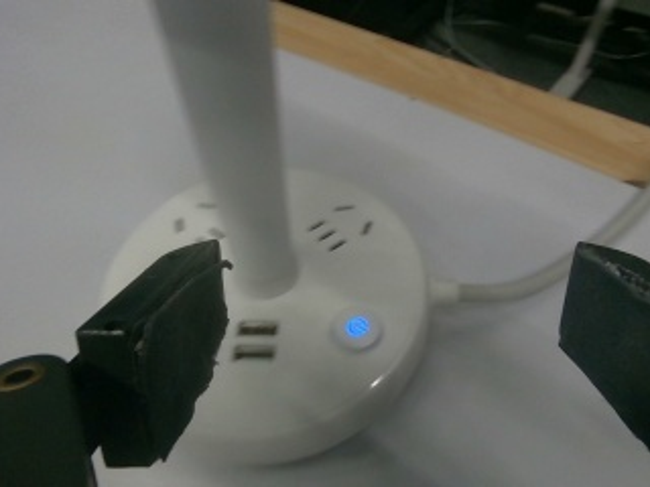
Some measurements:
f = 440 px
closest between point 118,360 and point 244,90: point 118,360
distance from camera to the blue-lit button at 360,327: 5.6 inches
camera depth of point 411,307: 5.9 inches
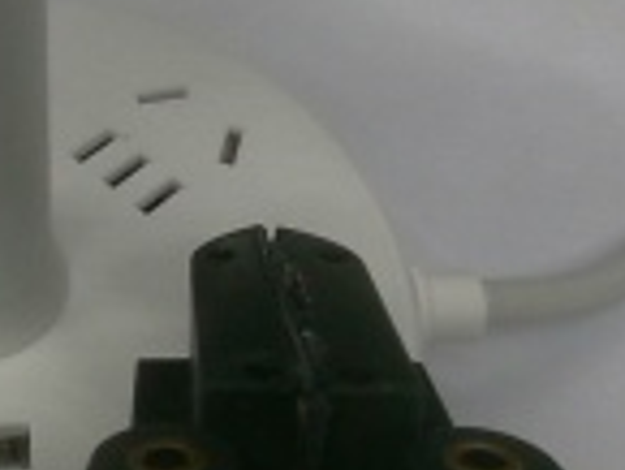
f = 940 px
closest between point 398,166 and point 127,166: point 127,166
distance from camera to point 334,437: 2.8 inches
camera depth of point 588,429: 6.1 inches
